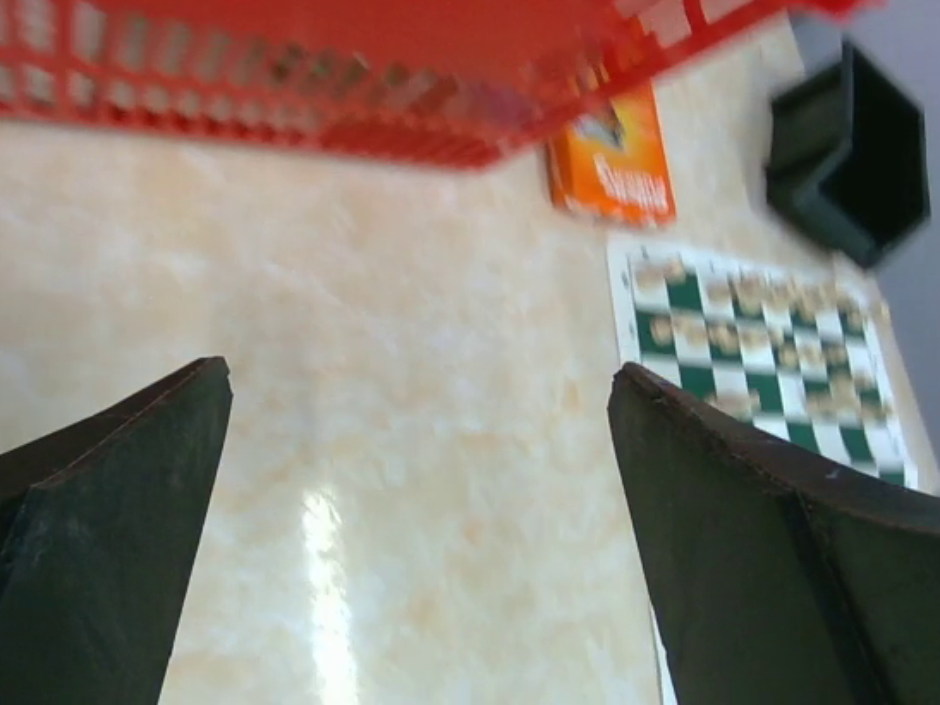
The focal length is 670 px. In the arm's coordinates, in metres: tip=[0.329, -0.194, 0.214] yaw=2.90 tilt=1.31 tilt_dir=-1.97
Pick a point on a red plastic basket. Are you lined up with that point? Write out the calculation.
Red plastic basket: at (420, 21)
Where the gripper would land, going straight down: (209, 481)
Gap right in the image ≈ 0.026 m
Gap up in the image ≈ 0.155 m
Image right, in the arm's axes = (cos(yaw), sin(yaw)) = (cos(2.90), sin(2.90)) = (-0.971, 0.239)
Image up, in the arm's axes = (-sin(yaw), cos(yaw)) = (-0.239, -0.971)
Move = gap right × image right + gap up × image up = 0.026 × (-0.971, 0.239) + 0.155 × (-0.239, -0.971) = (-0.062, -0.144) m
Target = tip + move = (0.329, -0.194) + (-0.062, -0.144) = (0.267, -0.338) m
Distance to move = √((-0.062)² + (-0.144)²) = 0.157 m
Lined up (within 0.02 m)? 0.157 ≥ 0.02, so no
